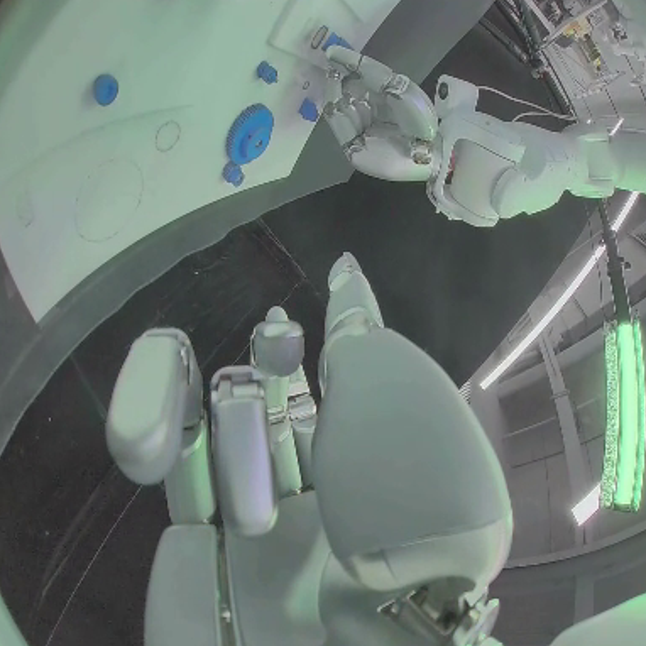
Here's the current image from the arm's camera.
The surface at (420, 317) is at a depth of 107.0 cm.
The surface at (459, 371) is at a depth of 113.1 cm.
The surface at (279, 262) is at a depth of 98.0 cm.
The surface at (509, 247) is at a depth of 89.3 cm.
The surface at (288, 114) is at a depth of 25.4 cm.
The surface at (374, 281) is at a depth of 104.4 cm.
